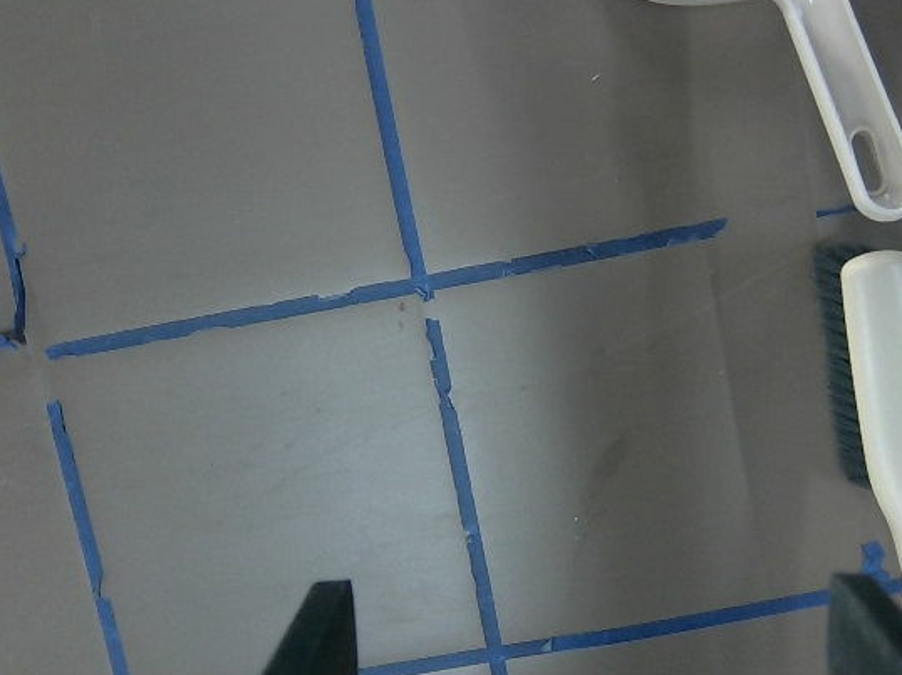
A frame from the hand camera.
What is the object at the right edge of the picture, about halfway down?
It is a brush with a white handle and dark bristles.
Is the brush at pixel (881, 386) on the gripper's right or left side?
right
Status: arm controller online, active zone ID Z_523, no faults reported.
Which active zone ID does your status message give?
The active zone ID is Z_523.
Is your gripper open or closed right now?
My gripper is open, with its two fingers spread apart.
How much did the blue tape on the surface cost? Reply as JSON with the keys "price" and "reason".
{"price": null, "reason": "I can't tell the price of the tape from a photo."}
